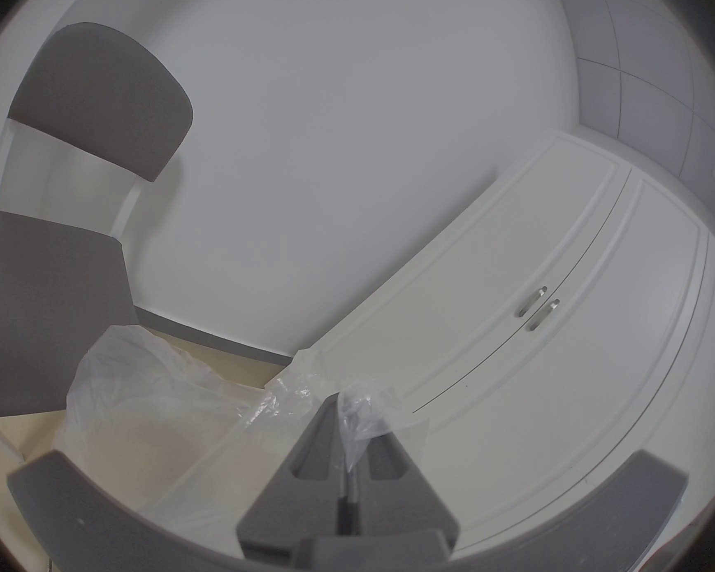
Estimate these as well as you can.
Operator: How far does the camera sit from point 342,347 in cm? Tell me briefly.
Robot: About 72.2 centimeters.
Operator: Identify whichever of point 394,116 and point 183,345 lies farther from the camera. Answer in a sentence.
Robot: The farther one is point 183,345.
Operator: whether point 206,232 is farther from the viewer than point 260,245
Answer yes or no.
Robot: no
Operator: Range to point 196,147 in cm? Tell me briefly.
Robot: Roughly 39.8 centimeters from the viewpoint.
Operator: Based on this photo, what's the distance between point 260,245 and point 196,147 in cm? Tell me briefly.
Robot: Somewhere around 35.7 centimeters.
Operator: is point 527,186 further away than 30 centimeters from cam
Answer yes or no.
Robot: yes
